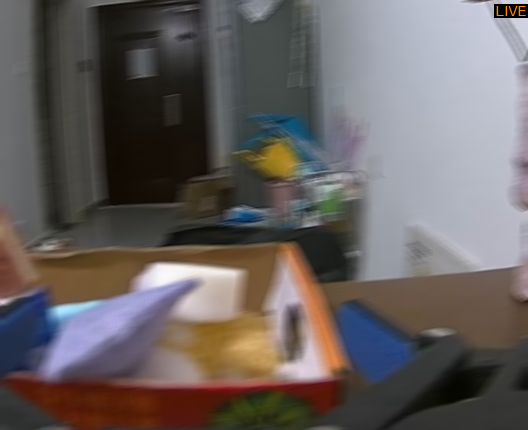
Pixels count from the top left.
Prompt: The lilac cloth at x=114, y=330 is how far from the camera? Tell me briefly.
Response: Depth: 0.20 m.

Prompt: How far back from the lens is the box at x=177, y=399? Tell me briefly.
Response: It's about 0.20 m away.

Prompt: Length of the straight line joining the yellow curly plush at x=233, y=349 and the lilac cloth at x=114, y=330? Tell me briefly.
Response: Roughly 0.10 m in a straight line.

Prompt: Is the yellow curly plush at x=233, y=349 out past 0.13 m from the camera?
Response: yes

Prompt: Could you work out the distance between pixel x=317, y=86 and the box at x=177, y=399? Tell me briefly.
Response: approx 2.78 m

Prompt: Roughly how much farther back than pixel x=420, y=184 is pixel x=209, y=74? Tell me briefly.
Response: About 3.13 m further away.

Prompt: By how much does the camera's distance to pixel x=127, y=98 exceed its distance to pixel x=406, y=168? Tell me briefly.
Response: It's 3.00 m farther away.

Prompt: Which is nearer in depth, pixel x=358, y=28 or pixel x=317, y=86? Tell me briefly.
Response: Pixel x=358, y=28 is nearer the lens.

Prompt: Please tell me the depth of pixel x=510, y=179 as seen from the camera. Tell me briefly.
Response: 0.85 m or so.

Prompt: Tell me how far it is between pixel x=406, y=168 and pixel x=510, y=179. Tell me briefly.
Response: 0.61 m

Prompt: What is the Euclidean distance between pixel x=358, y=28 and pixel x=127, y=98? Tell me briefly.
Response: Roughly 3.22 m.

